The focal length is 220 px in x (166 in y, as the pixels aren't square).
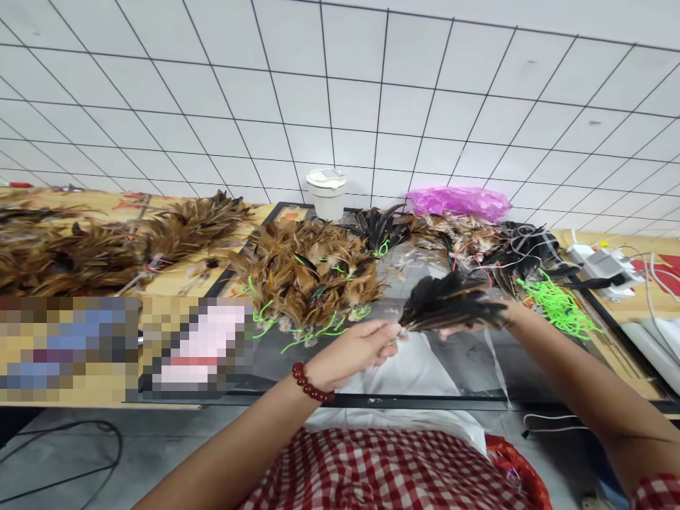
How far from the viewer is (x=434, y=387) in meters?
0.414

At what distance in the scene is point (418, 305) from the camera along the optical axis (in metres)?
0.279

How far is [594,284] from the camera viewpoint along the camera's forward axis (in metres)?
0.401

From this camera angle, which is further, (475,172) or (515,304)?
(475,172)

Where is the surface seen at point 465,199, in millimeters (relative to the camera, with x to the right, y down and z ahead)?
(338, -198, 547)

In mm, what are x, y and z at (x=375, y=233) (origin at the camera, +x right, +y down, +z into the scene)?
(89, -68, 530)

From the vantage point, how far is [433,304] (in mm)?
265

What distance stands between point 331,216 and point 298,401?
20.11 inches

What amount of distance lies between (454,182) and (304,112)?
0.394 m

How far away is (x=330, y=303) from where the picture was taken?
40.1 centimetres

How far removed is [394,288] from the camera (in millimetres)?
452

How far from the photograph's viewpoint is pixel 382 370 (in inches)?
18.03

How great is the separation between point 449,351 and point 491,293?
2.663ft

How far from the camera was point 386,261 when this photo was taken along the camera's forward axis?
1.685 feet

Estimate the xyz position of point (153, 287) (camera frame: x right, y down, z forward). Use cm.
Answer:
(-34.9, 8.5, 51.7)

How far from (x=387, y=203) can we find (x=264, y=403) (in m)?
0.597

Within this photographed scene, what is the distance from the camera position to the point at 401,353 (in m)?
0.459

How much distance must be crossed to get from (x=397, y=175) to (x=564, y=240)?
60.1 centimetres

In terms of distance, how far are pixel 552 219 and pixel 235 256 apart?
89.6cm
